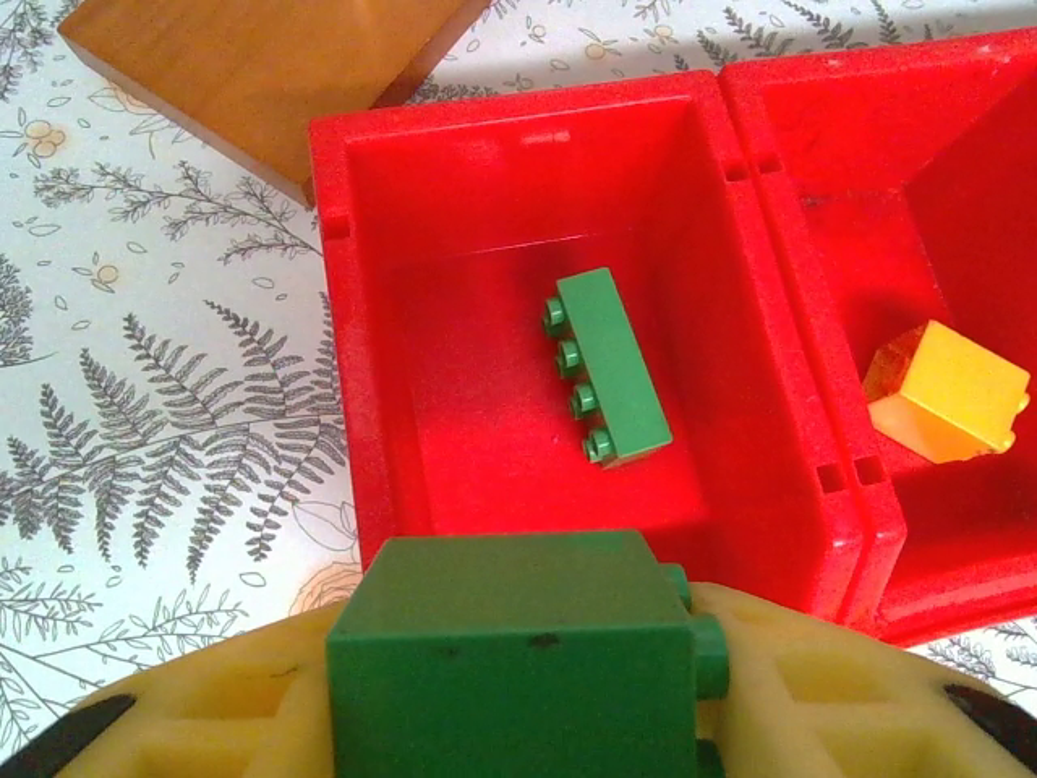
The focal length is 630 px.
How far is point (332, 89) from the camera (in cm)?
24.7
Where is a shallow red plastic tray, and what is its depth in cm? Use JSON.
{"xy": [765, 206], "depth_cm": 17.5}
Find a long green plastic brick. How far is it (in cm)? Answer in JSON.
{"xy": [603, 352], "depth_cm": 20.9}
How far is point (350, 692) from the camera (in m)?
0.063
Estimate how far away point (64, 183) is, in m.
0.248
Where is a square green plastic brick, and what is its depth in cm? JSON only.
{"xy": [516, 655], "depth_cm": 6.4}
